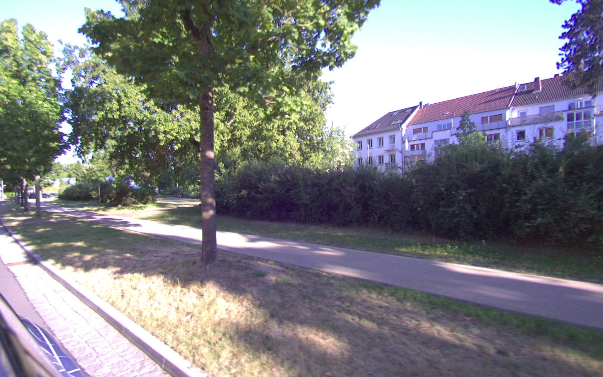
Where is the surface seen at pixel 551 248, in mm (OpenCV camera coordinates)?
(5010, 1167, 6166)

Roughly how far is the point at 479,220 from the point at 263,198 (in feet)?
25.0

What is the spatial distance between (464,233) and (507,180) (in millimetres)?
1551

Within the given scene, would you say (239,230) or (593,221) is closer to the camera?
(593,221)

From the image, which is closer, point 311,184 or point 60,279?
point 60,279

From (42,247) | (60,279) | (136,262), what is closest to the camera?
(60,279)

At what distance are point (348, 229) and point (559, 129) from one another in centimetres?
4255

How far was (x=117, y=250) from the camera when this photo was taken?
11.0 metres

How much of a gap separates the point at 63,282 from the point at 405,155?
2111 inches

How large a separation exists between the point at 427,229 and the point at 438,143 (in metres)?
46.7

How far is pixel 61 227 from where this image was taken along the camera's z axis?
21329mm

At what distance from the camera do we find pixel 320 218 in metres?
10.5

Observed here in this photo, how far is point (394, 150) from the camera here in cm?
5611

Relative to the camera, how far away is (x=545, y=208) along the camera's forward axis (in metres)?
5.83

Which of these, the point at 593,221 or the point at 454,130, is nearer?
the point at 593,221

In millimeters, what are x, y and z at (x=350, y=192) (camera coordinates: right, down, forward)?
(1624, 133, 9456)

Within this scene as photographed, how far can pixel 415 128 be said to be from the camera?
5492cm

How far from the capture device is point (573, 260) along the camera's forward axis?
19.0 feet

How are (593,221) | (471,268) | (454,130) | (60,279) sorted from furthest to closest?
1. (454,130)
2. (60,279)
3. (471,268)
4. (593,221)

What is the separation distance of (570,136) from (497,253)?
140 feet

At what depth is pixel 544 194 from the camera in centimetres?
582

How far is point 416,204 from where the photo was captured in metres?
8.55

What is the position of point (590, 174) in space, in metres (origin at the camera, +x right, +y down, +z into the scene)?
(5.71, -0.25, 6.10)
